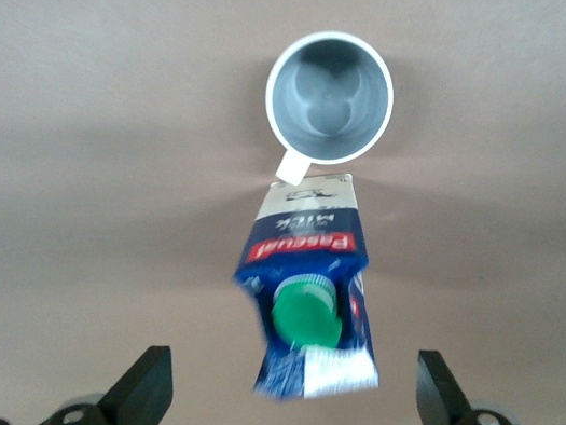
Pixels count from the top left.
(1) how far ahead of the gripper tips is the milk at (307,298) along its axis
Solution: I'd say 32 mm.
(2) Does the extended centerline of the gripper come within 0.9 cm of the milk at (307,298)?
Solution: Nope
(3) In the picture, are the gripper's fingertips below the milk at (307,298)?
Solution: Yep.
